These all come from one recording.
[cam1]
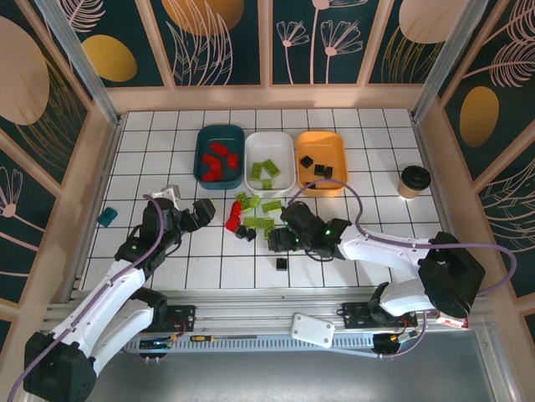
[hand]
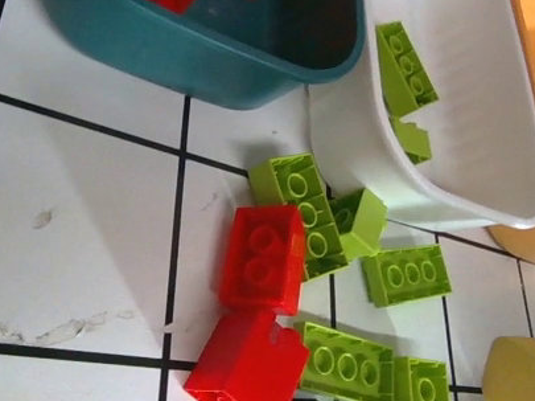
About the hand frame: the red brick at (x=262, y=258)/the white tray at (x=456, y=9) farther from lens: the white tray
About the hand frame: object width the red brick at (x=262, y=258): 0.038 meters
